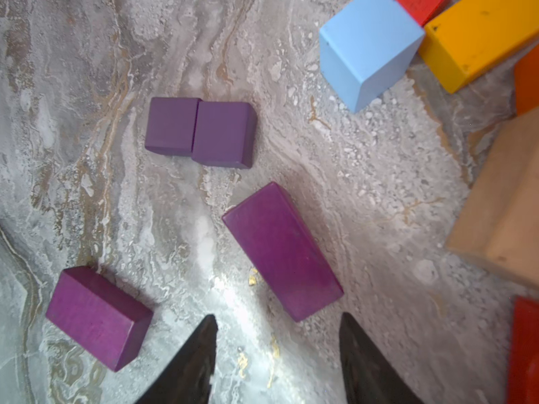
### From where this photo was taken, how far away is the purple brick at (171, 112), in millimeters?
The camera is 126 mm from the purple brick at (171, 112).

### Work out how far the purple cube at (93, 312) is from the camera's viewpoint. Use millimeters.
The depth is 128 mm.

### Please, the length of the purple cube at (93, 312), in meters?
I'd say 0.06 m.

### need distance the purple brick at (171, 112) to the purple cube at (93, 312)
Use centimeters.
Best guess: 11 cm.

